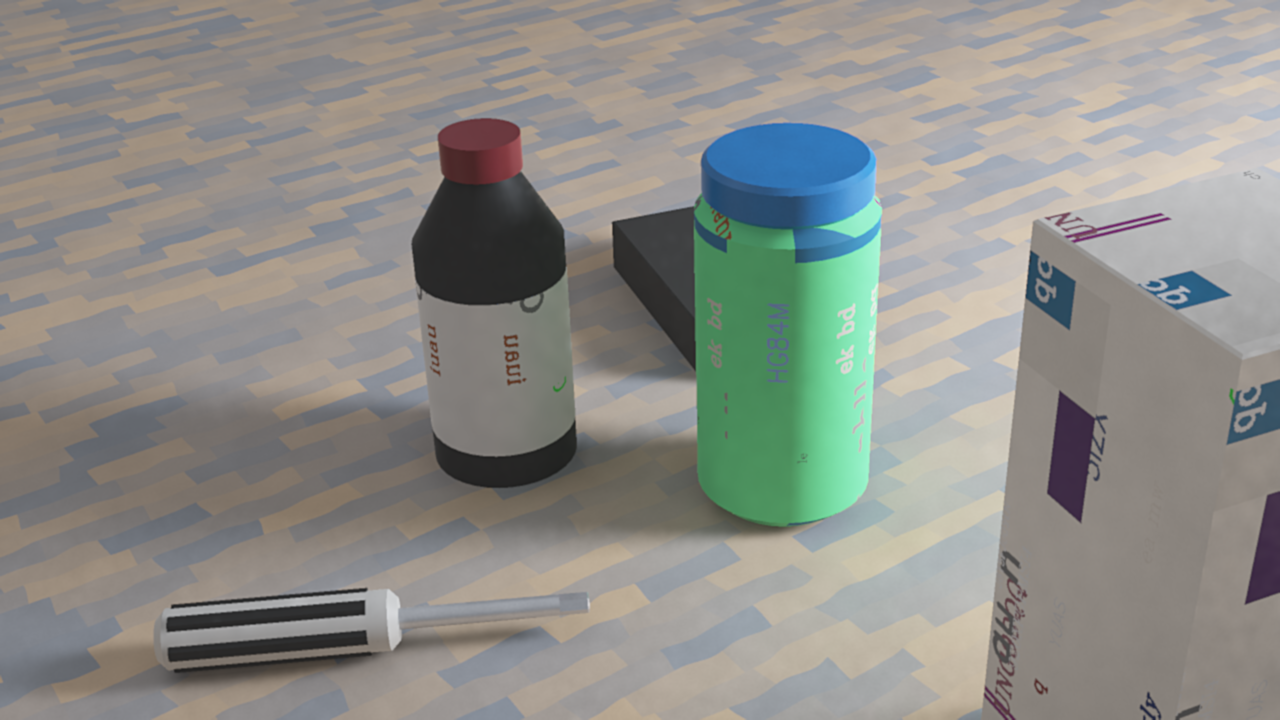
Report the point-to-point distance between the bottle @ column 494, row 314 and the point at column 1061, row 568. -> The distance of the bottle @ column 494, row 314 from the point at column 1061, row 568 is about 23.9 cm.
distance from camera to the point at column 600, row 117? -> From the viewpoint of this photo, the point at column 600, row 117 is 94.7 cm away.
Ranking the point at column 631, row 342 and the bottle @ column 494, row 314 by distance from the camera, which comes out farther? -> Looking at the point at column 631, row 342 and the bottle @ column 494, row 314, the one further back is the point at column 631, row 342.
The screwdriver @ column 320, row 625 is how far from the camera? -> Looking through the camera, the screwdriver @ column 320, row 625 is about 52.8 cm away.
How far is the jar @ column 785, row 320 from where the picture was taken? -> The estimated depth of the jar @ column 785, row 320 from the camera is 54.5 cm.
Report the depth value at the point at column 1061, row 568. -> The depth of the point at column 1061, row 568 is 42.7 cm.
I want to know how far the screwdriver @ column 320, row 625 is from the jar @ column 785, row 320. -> The segment joining the screwdriver @ column 320, row 625 and the jar @ column 785, row 320 has a length of 18.5 cm.
